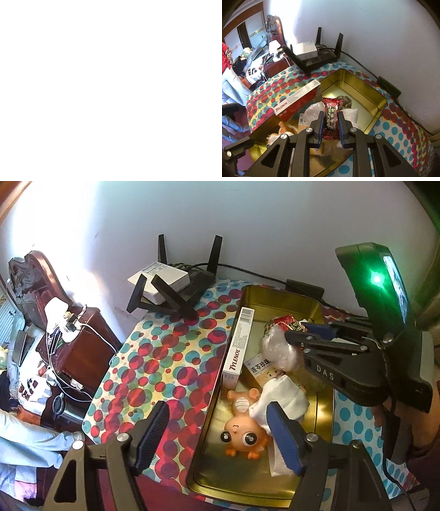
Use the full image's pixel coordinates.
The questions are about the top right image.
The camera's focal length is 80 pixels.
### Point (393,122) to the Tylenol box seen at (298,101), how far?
24.9 cm

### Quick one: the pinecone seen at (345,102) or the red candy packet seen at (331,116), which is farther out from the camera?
the pinecone

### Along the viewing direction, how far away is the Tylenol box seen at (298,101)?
14.2 cm

